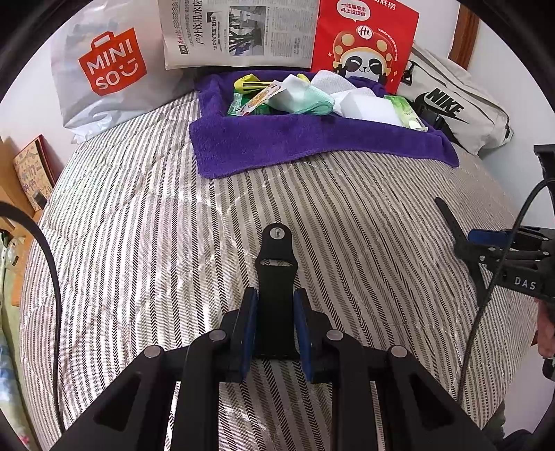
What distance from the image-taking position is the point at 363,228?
16.3cm

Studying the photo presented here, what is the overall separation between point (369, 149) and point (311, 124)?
3.49 inches

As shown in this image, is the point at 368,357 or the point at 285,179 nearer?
the point at 368,357

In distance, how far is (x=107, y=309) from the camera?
0.110 metres

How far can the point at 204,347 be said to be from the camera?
0.226 feet

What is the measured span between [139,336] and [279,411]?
0.095 metres

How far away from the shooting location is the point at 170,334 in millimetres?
109

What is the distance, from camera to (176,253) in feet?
0.454

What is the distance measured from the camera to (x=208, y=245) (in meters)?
0.144

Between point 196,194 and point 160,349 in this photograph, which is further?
point 196,194

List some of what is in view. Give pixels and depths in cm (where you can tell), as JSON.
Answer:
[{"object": "Nike bag", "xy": [451, 103]}, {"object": "mint cloth", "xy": [301, 99], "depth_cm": 18.9}, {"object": "buckle pin", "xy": [275, 263], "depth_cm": 13.9}, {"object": "newspaper", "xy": [239, 31]}, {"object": "black cable", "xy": [495, 275]}, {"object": "purple towel-lined tray", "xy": [312, 138], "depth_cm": 18.3}]

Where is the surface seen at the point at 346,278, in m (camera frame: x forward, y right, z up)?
(0.138, 0.049, -0.026)

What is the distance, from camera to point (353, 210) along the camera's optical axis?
17.2 cm

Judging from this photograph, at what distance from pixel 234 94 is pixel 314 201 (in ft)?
0.712

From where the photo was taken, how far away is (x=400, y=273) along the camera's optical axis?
0.468 ft

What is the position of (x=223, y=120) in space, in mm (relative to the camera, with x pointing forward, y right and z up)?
(164, -45, 107)

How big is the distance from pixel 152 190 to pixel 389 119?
29.3 cm

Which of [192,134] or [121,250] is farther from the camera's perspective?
[192,134]
